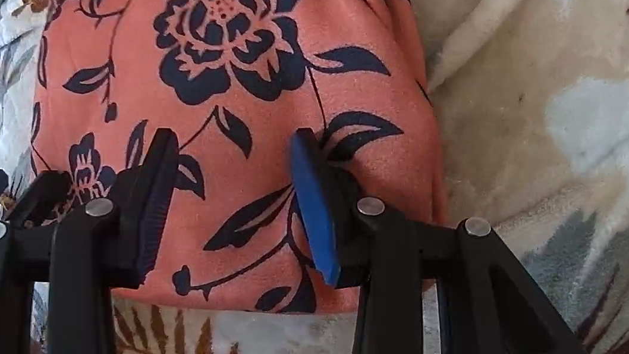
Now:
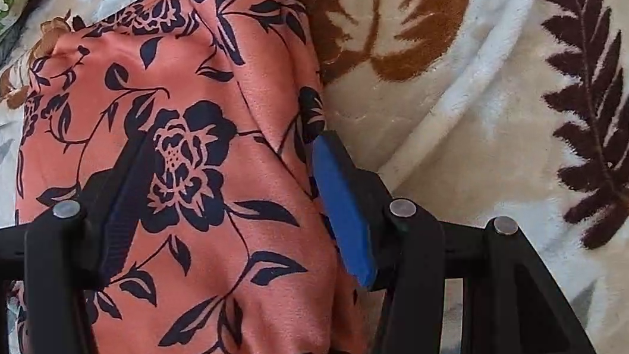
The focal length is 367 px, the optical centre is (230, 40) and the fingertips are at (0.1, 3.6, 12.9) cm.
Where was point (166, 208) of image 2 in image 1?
[206, 70]
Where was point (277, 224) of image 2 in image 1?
[365, 74]
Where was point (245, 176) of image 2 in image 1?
[324, 21]
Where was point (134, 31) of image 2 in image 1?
out of view
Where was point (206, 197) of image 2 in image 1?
[283, 54]
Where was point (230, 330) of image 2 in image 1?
[302, 222]
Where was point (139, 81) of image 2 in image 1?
out of view
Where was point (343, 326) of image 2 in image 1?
[435, 218]
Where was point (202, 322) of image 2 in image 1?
[267, 219]
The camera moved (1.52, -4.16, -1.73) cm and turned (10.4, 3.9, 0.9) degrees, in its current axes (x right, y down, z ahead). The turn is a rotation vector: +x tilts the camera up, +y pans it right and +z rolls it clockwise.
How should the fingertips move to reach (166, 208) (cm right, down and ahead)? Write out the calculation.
Match in image 1: (206, 70)
Lens distortion: too large to triangulate
Depth by eye ≈ 16.2 cm
Right of the camera ≈ -3.1 cm
Down from the camera ≈ 8.1 cm
From the fingertips = (right, down, depth) − fingertips = (-3.1, 8.1, 16.2) − (0.1, 3.6, 12.9) = (-3.2, 4.5, 3.3) cm
Between the fingers? no
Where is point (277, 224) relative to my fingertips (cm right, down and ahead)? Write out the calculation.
Match in image 1: (365, 74)
Lens distortion: too large to triangulate
Depth by eye ≈ 13.3 cm
Right of the camera ≈ 1.9 cm
Down from the camera ≈ 7.3 cm
From the fingertips = (right, down, depth) − fingertips = (1.9, 7.3, 13.3) − (0.1, 3.6, 12.9) = (1.8, 3.7, 0.4) cm
Between the fingers? no
